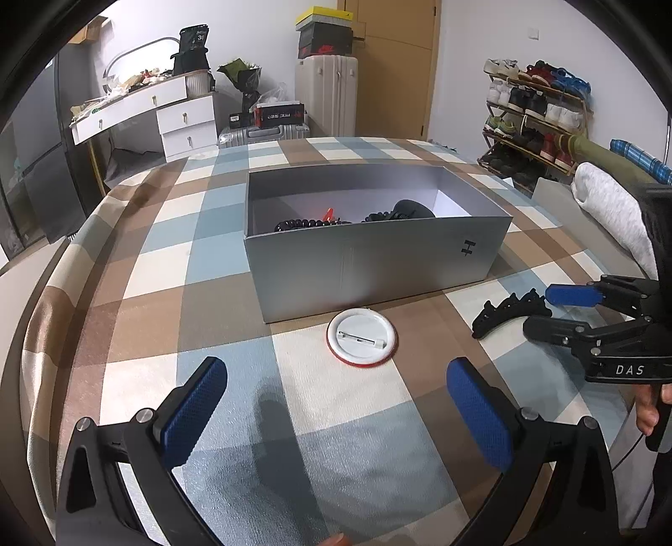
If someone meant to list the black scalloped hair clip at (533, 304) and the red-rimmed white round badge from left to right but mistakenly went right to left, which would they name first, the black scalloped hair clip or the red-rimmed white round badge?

the black scalloped hair clip

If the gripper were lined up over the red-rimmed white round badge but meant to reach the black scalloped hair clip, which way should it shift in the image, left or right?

right

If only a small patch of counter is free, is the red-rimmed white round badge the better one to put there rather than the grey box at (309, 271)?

yes

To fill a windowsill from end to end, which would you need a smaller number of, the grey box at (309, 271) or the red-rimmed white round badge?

the grey box

